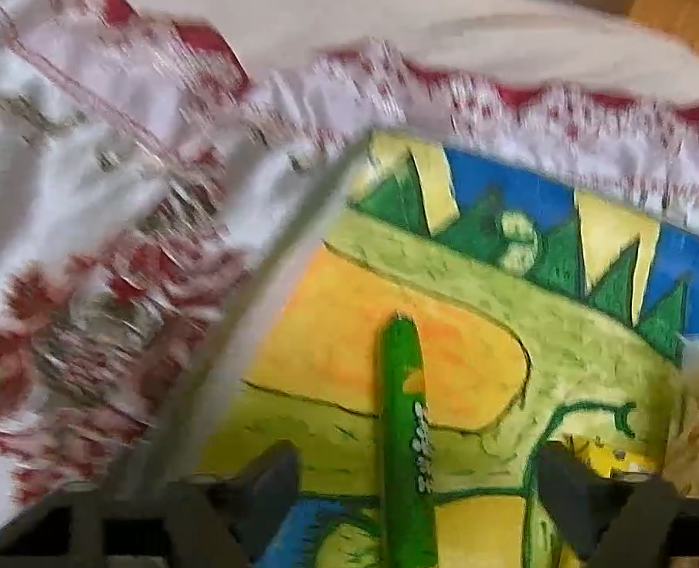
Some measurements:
point column 497, row 413 vs point column 47, row 108 farther	Point column 47, row 108
point column 379, row 202 camera depth	0.313 m
camera range to point column 368, row 189	0.318 m
range to point column 227, row 417	0.225 m
depth to point column 554, row 148	0.355 m
point column 42, row 257 depth estimate	0.260 m
